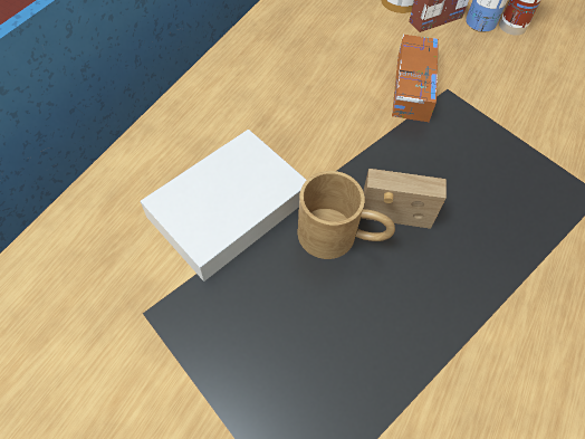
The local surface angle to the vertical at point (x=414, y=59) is 90 degrees.
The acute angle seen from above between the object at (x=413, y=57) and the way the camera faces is 8 degrees.
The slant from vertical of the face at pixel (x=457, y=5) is 0 degrees.
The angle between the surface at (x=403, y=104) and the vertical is 0 degrees.
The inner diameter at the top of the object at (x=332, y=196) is 7 centimeters.
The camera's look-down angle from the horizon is 59 degrees.
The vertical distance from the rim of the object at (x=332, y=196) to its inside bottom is 8 centimeters.
